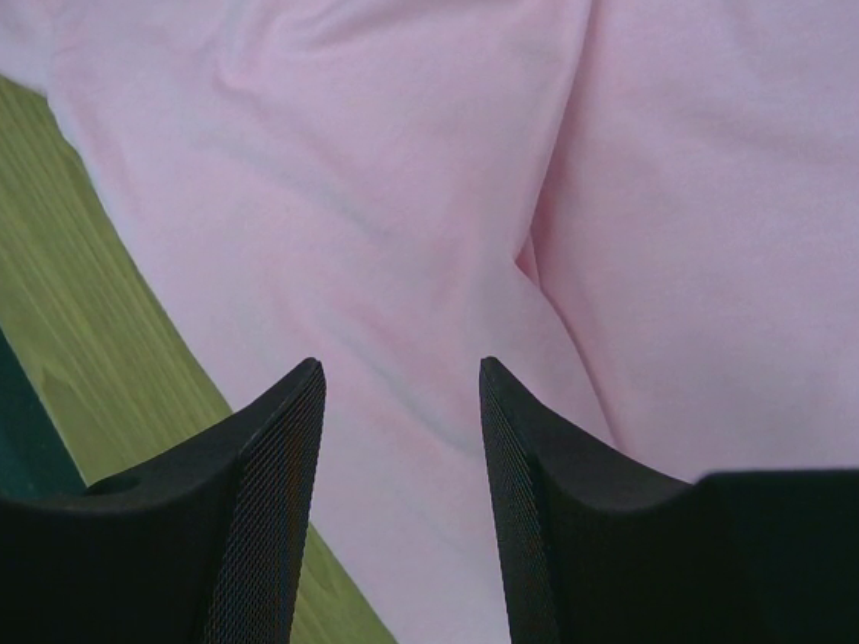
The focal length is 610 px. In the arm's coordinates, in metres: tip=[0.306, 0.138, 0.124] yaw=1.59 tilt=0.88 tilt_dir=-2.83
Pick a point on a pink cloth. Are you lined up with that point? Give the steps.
Pink cloth: pixel (595, 156)
Going straight down, the gripper lands at: (494, 330)
Gap right in the picture ≈ 0.039 m
Gap up in the picture ≈ 0.067 m
Picture right, in the arm's axes = (cos(yaw), sin(yaw)) = (cos(1.59), sin(1.59)) = (-0.019, 1.000)
Picture up, in the arm's axes = (-sin(yaw), cos(yaw)) = (-1.000, -0.019)
Move = gap right × picture right + gap up × picture up = 0.039 × (-0.019, 1.000) + 0.067 × (-1.000, -0.019) = (-0.068, 0.038) m
Goal = tip + move = (0.306, 0.138) + (-0.068, 0.038) = (0.238, 0.176) m
Distance to move = √((-0.068)² + 0.038²) = 0.078 m
Lined up (within 0.02 m)? 0.078 ≥ 0.02, so no
